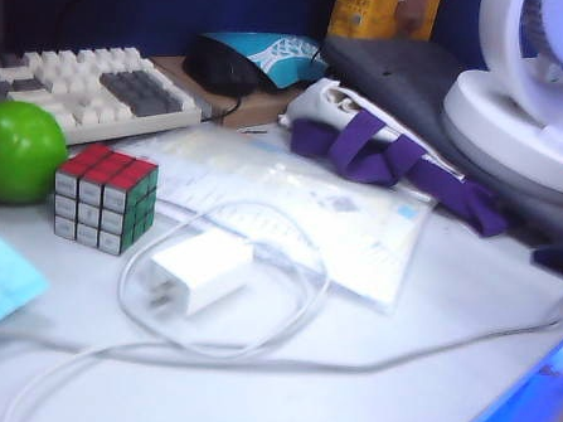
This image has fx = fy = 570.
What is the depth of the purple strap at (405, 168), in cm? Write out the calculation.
Actual size ≈ 25.1 cm
Opposite edges: (306, 119), (504, 218)
Size in pixels = √((504 - 306)² + (218 - 119)²) = 221 px
Distance = focal length × actual size / size in pixels = 570 × 25.1 / 221 = 64.7 cm
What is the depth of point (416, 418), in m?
0.370
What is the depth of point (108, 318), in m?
0.390
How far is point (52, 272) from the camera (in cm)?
41.7
